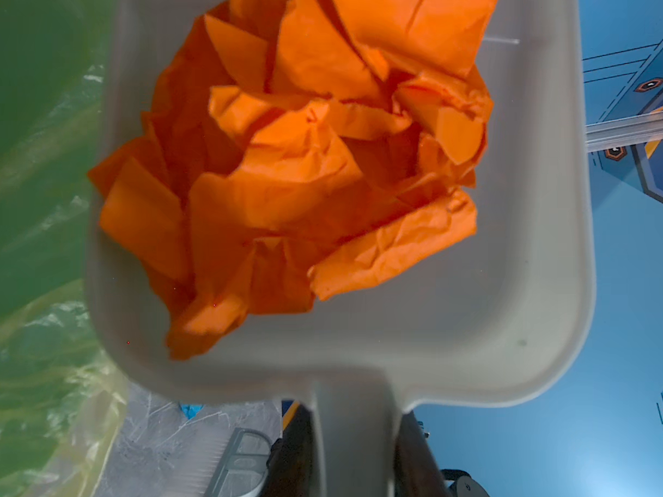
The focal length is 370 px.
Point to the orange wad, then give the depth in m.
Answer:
[312,148], 0.070 m

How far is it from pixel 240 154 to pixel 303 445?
0.179 ft

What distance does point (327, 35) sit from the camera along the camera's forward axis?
69 millimetres

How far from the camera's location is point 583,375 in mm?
722

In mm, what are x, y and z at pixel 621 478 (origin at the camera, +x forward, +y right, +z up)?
(690, 544, -398)

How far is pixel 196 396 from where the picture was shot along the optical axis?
78mm

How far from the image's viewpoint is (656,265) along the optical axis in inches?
27.92

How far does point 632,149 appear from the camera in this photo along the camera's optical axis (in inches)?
29.37

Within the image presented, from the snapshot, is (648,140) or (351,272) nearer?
(351,272)

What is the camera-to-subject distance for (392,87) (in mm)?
74

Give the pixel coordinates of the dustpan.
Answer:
(494,291)

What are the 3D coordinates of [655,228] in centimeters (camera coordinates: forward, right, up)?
(71.7, 67.1, 3.9)

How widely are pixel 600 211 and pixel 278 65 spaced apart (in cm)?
90.0

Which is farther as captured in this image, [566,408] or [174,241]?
[566,408]

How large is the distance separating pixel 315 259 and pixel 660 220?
939 millimetres

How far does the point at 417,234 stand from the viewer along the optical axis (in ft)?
0.245

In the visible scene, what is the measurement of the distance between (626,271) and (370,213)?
88.3 centimetres

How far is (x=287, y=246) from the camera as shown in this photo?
7.5cm
